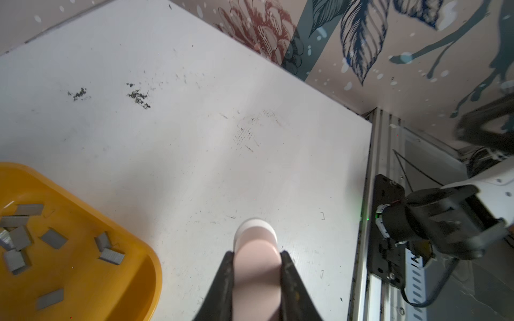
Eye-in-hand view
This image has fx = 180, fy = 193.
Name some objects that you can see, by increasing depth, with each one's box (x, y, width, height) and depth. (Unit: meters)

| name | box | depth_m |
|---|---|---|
| gray rectangular block | [37, 289, 27, 21] | 0.206 |
| gray rectangular block | [40, 228, 27, 22] | 0.229 |
| gray rectangular block | [99, 248, 26, 17] | 0.236 |
| gray rectangular block | [95, 232, 17, 20] | 0.240 |

